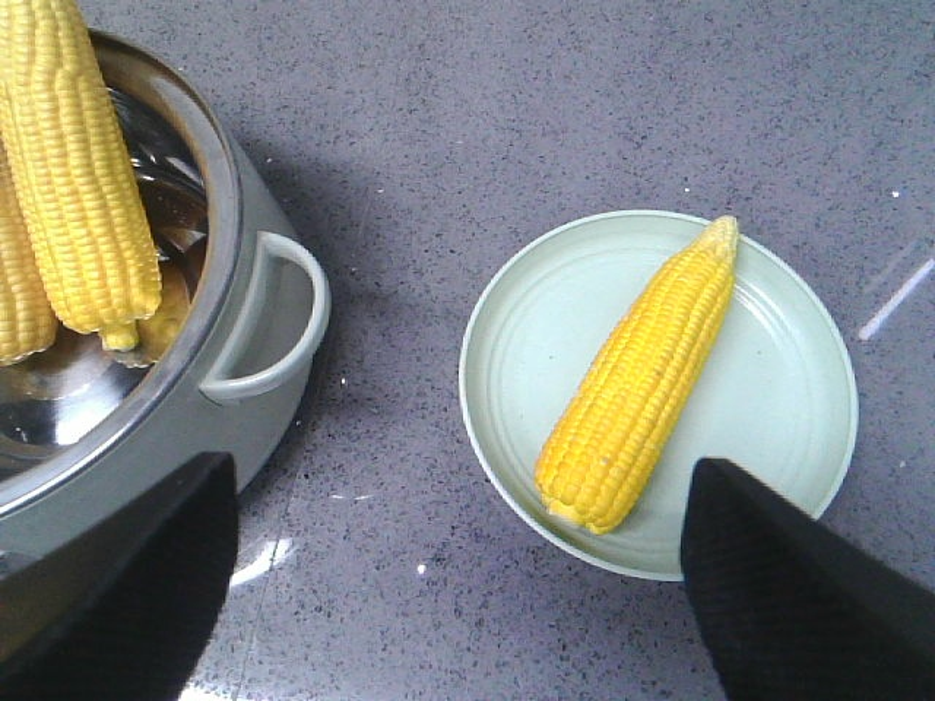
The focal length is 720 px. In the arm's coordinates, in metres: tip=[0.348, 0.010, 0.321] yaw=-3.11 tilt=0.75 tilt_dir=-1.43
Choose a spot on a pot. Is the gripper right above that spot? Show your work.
Pot: at (222, 393)
Spot straight below the gripper: (507, 579)
Error right in the picture ≈ -0.107 m
Error up in the picture ≈ 0.062 m
Picture right, in the arm's axes = (cos(yaw), sin(yaw)) = (cos(-3.11), sin(-3.11)) = (-1.000, -0.032)
Picture up, in the arm's axes = (-sin(yaw), cos(yaw)) = (0.032, -1.000)
Move = error right * picture right + error up * picture up = -0.107 * (-1.000, -0.032) + 0.062 * (0.032, -1.000) = (0.109, -0.059) m
New position = tip + move = (0.348, 0.010) + (0.109, -0.059) = (0.457, -0.049) m
Distance to move = sqrt(0.109^2 + (-0.059)^2) = 0.124 m
Lined up (within 0.02 m)? 0.124 >= 0.02, so no
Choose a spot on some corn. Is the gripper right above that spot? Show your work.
Corn: at (602, 451)
Spot straight below the gripper: (507, 579)
Error right in the picture ≈ 0.046 m
Error up in the picture ≈ 0.054 m
Picture right, in the arm's axes = (cos(yaw), sin(yaw)) = (cos(-3.11), sin(-3.11)) = (-1.000, -0.032)
Picture up, in the arm's axes = (-sin(yaw), cos(yaw)) = (0.032, -1.000)
Move = error right * picture right + error up * picture up = 0.046 * (-1.000, -0.032) + 0.054 * (0.032, -1.000) = (-0.044, -0.055) m
New position = tip + move = (0.348, 0.010) + (-0.044, -0.055) = (0.304, -0.045) m
Distance to move = sqrt((-0.044)^2 + (-0.055)^2) = 0.070 m
Lined up (within 0.02 m)? 0.070 >= 0.02, so no
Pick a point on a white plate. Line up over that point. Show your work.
White plate: at (770, 408)
Spot straight below the gripper: (507, 579)
Error right in the picture ≈ 0.139 m
Error up in the picture ≈ 0.086 m
Picture right, in the arm's axes = (cos(yaw), sin(yaw)) = (cos(-3.11), sin(-3.11)) = (-1.000, -0.032)
Picture up, in the arm's axes = (-sin(yaw), cos(yaw)) = (0.032, -1.000)
Move = error right * picture right + error up * picture up = 0.139 * (-1.000, -0.032) + 0.086 * (0.032, -1.000) = (-0.136, -0.090) m
New position = tip + move = (0.348, 0.010) + (-0.136, -0.090) = (0.212, -0.080) m
Distance to move = sqrt((-0.136)^2 + (-0.090)^2) = 0.163 m
Lined up before the move (within 0.02 m)? 0.163 >= 0.02, so no
